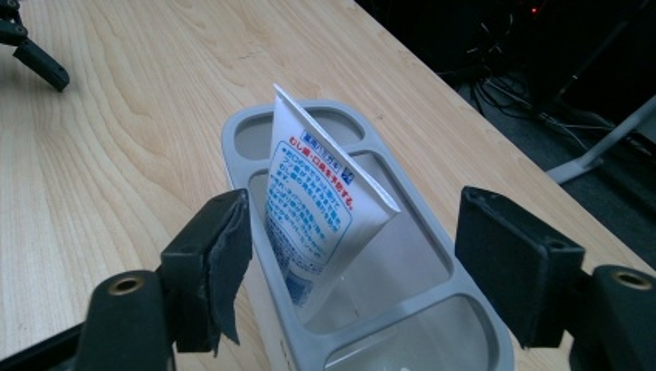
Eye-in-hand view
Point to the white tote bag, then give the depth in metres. I don't see any white tote bag in this image.
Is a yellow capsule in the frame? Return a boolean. false
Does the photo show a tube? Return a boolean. true
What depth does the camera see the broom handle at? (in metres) There isn't a broom handle in this view.
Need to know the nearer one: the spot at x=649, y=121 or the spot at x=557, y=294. That's the spot at x=557, y=294.
